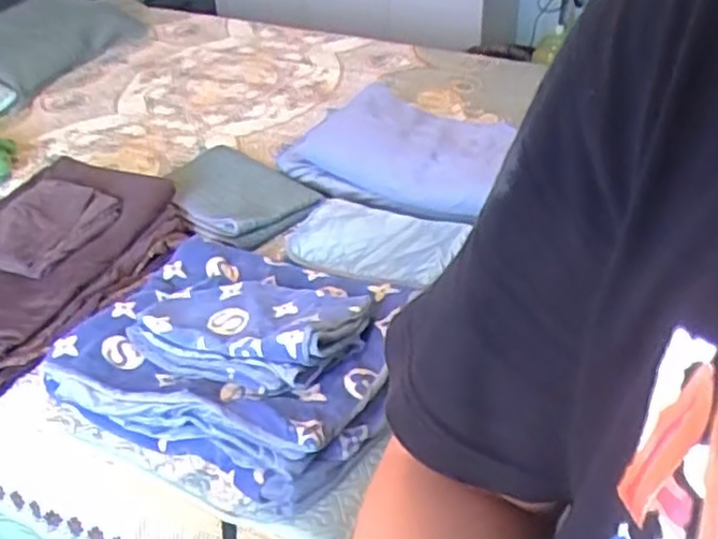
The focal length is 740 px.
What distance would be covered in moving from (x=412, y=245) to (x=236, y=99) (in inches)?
32.88

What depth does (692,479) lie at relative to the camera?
7.81 inches

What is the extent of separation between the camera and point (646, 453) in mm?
216

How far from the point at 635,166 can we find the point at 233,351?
944 mm

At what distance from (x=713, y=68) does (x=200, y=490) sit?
3.261 feet

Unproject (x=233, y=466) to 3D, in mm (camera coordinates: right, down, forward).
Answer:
(-174, 273, 1024)

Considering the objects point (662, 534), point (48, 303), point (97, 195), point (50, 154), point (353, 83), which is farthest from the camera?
point (353, 83)

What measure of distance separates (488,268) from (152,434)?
89.8cm

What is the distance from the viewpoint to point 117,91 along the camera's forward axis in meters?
1.884

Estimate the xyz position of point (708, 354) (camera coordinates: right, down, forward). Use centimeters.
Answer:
(9.2, 2.2, 19.4)

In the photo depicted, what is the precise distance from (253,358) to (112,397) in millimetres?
222

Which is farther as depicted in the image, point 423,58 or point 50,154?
point 423,58

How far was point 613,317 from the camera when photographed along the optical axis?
22.7 centimetres

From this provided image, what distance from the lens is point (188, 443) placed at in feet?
3.456

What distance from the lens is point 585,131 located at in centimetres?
23.9

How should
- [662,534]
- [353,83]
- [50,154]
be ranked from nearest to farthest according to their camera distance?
1. [662,534]
2. [50,154]
3. [353,83]

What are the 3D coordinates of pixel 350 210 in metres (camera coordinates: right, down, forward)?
(-0.018, -0.122, 1.541)

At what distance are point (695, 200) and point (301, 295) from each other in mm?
1077

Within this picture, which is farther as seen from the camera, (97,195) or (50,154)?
(50,154)

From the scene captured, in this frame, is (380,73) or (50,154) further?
(380,73)

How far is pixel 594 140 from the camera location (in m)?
0.235

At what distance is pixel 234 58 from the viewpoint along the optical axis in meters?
2.120

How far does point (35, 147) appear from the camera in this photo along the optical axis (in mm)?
1751
